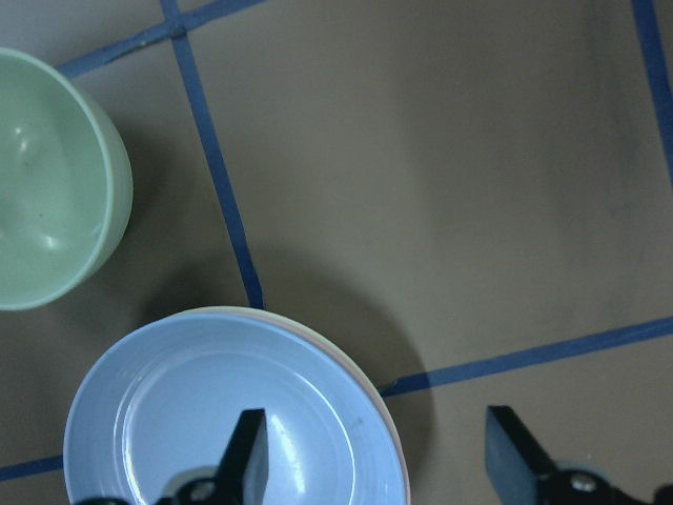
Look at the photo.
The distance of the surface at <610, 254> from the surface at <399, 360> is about 0.131 metres.
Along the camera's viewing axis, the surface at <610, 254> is 0.267 metres out.
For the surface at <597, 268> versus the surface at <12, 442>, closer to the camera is the surface at <597, 268>.
